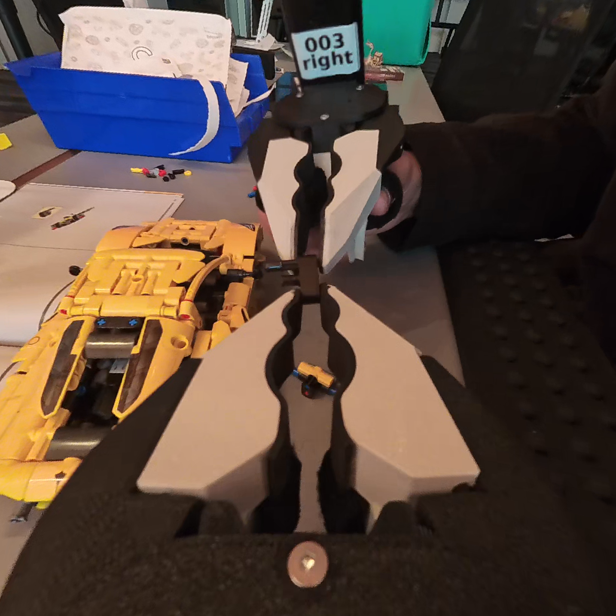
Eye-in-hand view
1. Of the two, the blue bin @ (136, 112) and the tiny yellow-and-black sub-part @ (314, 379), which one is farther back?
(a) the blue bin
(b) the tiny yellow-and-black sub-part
(a)
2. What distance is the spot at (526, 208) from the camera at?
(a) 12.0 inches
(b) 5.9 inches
(a)
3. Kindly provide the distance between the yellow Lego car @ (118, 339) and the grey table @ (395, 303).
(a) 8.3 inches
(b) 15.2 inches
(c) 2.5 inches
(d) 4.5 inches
(a)
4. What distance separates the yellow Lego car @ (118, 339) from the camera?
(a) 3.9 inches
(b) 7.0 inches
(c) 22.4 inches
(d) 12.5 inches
(b)
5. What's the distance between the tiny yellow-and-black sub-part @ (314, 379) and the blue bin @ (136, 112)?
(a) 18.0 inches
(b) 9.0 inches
(a)
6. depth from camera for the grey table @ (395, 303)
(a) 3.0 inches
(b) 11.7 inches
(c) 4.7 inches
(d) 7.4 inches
(b)
